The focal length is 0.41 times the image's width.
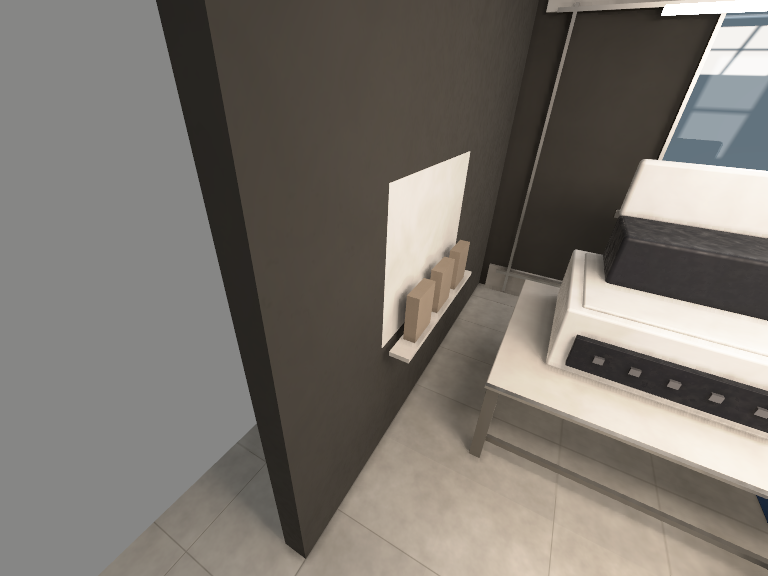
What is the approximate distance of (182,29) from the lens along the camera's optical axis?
0.69 m

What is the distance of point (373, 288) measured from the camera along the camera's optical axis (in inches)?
64.84

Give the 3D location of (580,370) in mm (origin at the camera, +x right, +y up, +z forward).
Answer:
(1229, -516, 2070)

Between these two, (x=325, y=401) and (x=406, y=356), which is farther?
(x=406, y=356)

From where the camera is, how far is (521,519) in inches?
81.00

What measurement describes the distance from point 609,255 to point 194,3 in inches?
102.03

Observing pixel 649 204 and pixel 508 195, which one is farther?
pixel 508 195

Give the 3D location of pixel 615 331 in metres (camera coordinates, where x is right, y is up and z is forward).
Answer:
(1.307, -0.246, 1.869)

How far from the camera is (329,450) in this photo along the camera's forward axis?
171.7cm

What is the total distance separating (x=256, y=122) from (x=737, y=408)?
2528 mm

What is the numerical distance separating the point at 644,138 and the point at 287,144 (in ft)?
12.18

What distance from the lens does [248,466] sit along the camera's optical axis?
7.472 ft

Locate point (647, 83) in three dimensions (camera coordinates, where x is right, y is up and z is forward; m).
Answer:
(2.385, 1.851, 2.997)

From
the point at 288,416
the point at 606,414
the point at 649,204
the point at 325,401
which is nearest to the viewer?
the point at 288,416

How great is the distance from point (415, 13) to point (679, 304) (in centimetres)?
214.9

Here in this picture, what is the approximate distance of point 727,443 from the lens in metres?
1.72

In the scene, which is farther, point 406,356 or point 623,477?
point 623,477

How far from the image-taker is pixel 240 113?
29.88 inches

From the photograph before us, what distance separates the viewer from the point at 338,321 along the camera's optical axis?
1.43m

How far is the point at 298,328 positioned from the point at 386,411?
4.884ft

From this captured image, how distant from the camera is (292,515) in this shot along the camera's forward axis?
5.373ft

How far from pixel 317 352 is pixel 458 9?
1.77 metres

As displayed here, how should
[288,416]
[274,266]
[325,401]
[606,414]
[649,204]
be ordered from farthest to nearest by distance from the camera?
1. [649,204]
2. [606,414]
3. [325,401]
4. [288,416]
5. [274,266]
